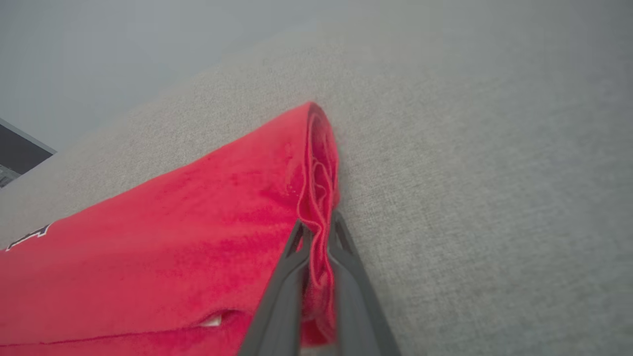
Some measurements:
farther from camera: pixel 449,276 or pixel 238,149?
pixel 238,149
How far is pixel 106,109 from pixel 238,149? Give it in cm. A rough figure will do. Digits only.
72
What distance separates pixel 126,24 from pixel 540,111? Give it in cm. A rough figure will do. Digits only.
68
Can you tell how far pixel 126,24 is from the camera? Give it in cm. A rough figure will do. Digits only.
47
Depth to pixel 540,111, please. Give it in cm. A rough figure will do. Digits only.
11
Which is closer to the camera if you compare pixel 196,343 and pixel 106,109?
pixel 196,343
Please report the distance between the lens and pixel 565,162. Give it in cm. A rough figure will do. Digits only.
10
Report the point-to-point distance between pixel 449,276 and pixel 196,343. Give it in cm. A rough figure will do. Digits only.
11
